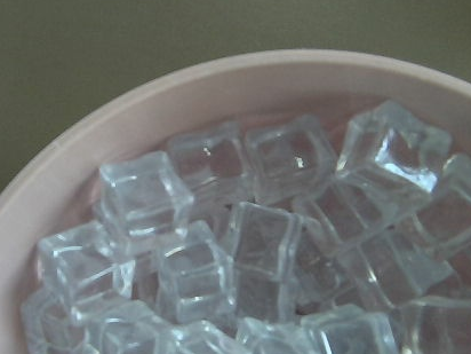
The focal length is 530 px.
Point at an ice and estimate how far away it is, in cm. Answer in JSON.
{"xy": [80, 272], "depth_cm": 16.0}
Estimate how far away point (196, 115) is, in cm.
15.7
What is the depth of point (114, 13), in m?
0.25
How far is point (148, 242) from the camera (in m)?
0.16
